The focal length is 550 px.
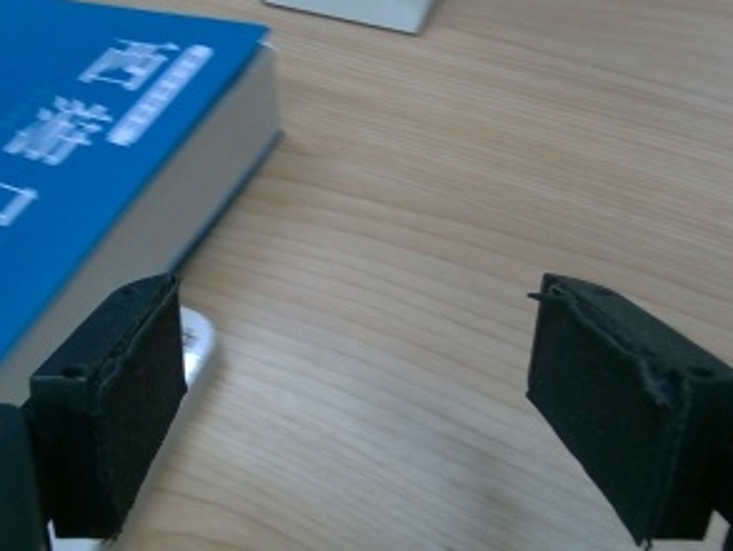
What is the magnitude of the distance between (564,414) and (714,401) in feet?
0.081

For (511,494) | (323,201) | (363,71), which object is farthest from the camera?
(363,71)

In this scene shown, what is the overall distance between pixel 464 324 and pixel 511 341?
14mm

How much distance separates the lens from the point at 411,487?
0.135m

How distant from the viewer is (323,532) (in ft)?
0.426

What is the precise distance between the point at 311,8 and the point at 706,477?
0.240m

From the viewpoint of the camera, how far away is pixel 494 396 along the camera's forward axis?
0.481ft

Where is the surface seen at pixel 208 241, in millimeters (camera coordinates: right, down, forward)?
(-53, -11, 178)

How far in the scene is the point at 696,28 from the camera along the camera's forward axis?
226mm

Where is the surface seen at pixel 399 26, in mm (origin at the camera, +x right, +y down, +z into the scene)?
(13, -106, 234)

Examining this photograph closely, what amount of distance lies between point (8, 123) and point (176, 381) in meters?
0.115

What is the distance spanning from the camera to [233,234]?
7.07 inches

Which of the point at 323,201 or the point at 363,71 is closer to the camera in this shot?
the point at 323,201

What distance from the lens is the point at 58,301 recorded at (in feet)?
0.384

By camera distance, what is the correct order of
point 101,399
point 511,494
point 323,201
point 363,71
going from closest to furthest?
point 101,399 → point 511,494 → point 323,201 → point 363,71

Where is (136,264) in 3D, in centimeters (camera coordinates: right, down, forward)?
(-6.3, -0.3, 14.3)

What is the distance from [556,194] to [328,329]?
87 millimetres

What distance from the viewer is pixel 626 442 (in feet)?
0.236

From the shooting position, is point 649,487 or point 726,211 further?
point 726,211

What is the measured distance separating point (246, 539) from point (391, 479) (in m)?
0.038

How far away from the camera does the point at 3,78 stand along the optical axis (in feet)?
0.531

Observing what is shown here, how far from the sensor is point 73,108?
15.1 cm

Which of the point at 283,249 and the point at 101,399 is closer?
the point at 101,399
